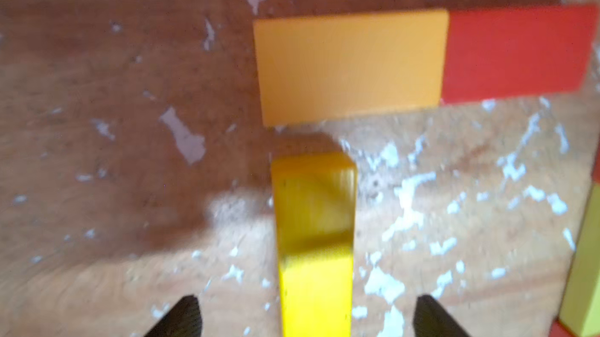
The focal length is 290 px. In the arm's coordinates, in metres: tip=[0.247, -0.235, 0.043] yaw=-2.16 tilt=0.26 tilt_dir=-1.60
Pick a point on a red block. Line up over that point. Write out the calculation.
Red block: pixel (515, 53)
Going straight down, the gripper lands at: (296, 277)
Offset right in the picture ≈ 0.077 m
Offset up in the picture ≈ 0.076 m
Picture right, in the arm's axes = (cos(yaw), sin(yaw)) = (cos(-2.16), sin(-2.16)) = (-0.556, -0.831)
Picture up, in the arm's axes = (-sin(yaw), cos(yaw)) = (0.831, -0.556)
Move = offset right × picture right + offset up × picture up = 0.077 × (-0.556, -0.831) + 0.076 × (0.831, -0.556) = (0.020, -0.106) m
Goal = tip + move = (0.247, -0.235) + (0.020, -0.106) = (0.267, -0.341) m
Length of the move = √(0.020² + (-0.106)²) = 0.108 m
Already lined up (within 0.02 m)? 0.108 ≥ 0.02, so no
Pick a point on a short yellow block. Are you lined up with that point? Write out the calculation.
Short yellow block: pixel (313, 263)
Going straight down, the gripper lands at: (296, 277)
Offset right in the picture ≈ 0.006 m
Offset up in the picture ≈ 0.005 m
Picture right, in the arm's axes = (cos(yaw), sin(yaw)) = (cos(-2.16), sin(-2.16)) = (-0.556, -0.831)
Picture up, in the arm's axes = (-sin(yaw), cos(yaw)) = (0.831, -0.556)
Move = offset right × picture right + offset up × picture up = 0.006 × (-0.556, -0.831) + 0.005 × (0.831, -0.556) = (0.001, -0.008) m
Goal = tip + move = (0.247, -0.235) + (0.001, -0.008) = (0.248, -0.243) m
Length of the move = √(0.001² + (-0.008)²) = 0.008 m
Lined up (within 0.02 m)? 0.008 < 0.02, so yes
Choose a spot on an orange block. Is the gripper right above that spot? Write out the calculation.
Orange block: pixel (351, 65)
Going straight down, the gripper lands at: (296, 277)
Offset right in the picture ≈ 0.018 m
Offset up in the picture ≈ 0.072 m
Picture right, in the arm's axes = (cos(yaw), sin(yaw)) = (cos(-2.16), sin(-2.16)) = (-0.556, -0.831)
Picture up, in the arm's axes = (-sin(yaw), cos(yaw)) = (0.831, -0.556)
Move = offset right × picture right + offset up × picture up = 0.018 × (-0.556, -0.831) + 0.072 × (0.831, -0.556) = (0.050, -0.055) m
Goal = tip + move = (0.247, -0.235) + (0.050, -0.055) = (0.297, -0.290) m
Length of the move = √(0.050² + (-0.055)²) = 0.074 m
Lined up (within 0.02 m)? 0.074 ≥ 0.02, so no
